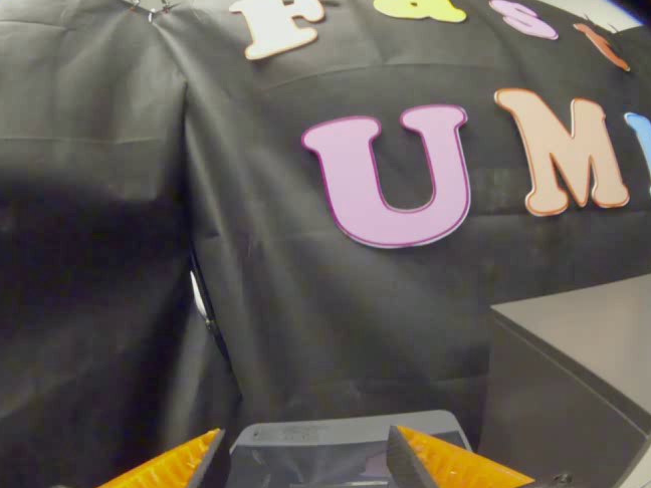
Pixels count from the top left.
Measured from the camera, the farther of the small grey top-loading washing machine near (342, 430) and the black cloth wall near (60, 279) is the small grey top-loading washing machine.
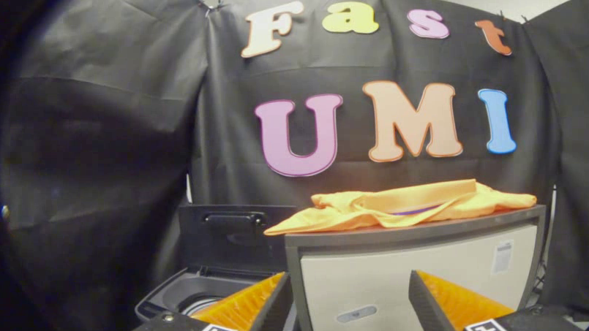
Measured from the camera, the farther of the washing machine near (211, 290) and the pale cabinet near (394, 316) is the washing machine.
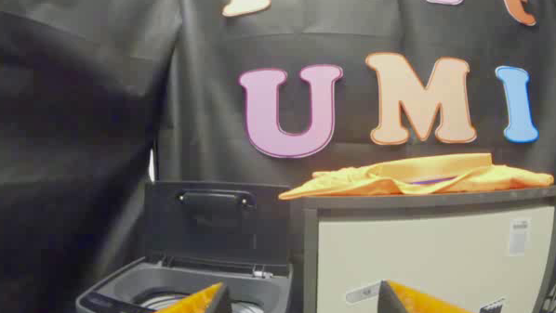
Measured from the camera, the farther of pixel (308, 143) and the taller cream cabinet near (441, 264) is pixel (308, 143).
